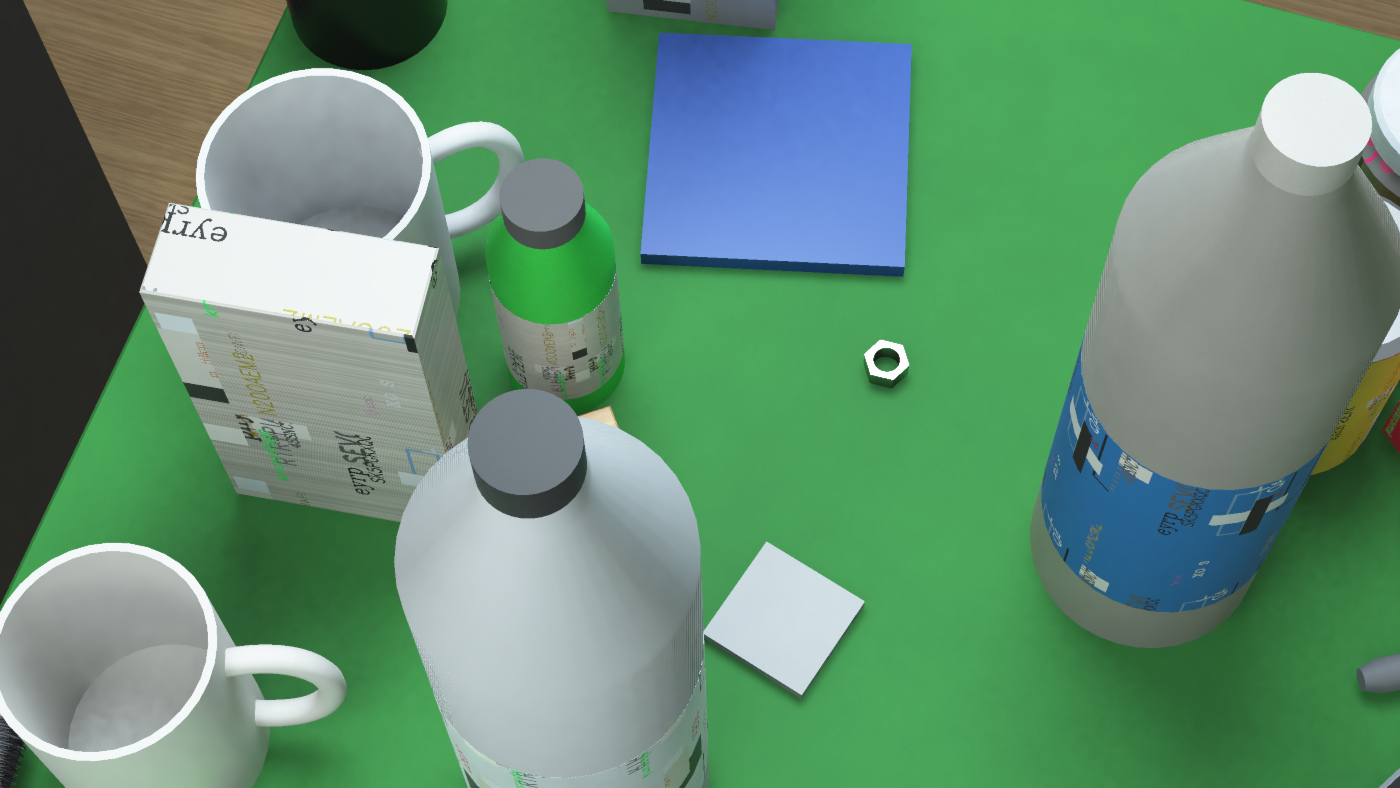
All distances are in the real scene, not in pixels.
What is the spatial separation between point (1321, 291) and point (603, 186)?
0.392 m

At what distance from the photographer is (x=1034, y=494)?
94.6cm

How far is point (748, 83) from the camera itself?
101.9cm

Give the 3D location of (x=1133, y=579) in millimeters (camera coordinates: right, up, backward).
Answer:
(156, -67, -860)

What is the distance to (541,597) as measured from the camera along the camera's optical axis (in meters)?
0.647

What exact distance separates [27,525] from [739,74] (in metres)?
0.830

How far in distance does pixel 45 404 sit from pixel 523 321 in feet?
2.719

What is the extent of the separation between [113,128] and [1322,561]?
1.169 meters

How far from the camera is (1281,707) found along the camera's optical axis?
35.71 inches

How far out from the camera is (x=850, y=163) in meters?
1.001

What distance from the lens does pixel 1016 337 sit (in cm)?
97.5

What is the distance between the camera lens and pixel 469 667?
2.195 feet

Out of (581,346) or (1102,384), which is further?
(581,346)

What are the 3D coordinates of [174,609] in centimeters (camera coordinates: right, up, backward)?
(-19.3, -7.9, -88.1)

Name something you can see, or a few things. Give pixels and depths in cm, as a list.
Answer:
- tile (778,155): 100.4 cm

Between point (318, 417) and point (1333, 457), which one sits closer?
point (318, 417)

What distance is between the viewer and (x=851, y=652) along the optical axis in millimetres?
919

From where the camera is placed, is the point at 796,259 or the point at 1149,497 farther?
the point at 796,259
